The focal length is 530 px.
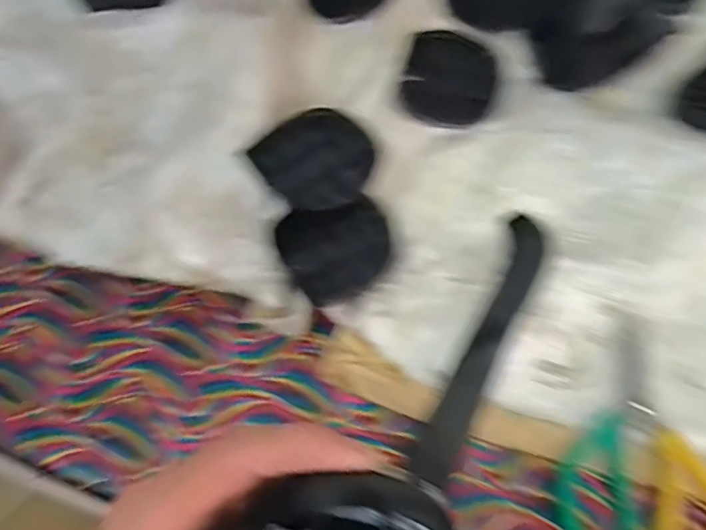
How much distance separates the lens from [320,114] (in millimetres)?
448

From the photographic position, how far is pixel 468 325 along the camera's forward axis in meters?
0.427

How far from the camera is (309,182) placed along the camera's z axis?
0.438 meters

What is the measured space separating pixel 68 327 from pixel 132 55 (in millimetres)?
245

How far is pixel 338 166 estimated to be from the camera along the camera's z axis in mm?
446

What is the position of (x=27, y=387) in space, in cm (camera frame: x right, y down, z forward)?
(-24.3, 9.2, 39.9)

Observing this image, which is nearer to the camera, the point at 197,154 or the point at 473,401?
the point at 473,401

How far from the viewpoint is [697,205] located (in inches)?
17.27

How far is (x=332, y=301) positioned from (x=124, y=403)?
173 millimetres

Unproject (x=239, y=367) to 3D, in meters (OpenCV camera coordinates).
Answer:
(-0.088, 0.080, 0.417)

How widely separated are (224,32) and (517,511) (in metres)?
0.462

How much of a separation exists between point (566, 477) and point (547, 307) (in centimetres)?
12.8

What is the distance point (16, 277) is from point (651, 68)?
0.595m

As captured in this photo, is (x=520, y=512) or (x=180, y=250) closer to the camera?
(x=520, y=512)

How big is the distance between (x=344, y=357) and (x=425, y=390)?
6.7 centimetres

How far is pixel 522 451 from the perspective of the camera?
389mm

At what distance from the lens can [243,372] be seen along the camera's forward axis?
1.367 feet

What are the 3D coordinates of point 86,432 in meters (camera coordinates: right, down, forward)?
(-0.192, 0.121, 0.386)

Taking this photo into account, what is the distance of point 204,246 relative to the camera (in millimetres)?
416

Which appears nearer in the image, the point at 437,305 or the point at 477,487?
the point at 477,487

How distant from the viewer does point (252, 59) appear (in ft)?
1.568
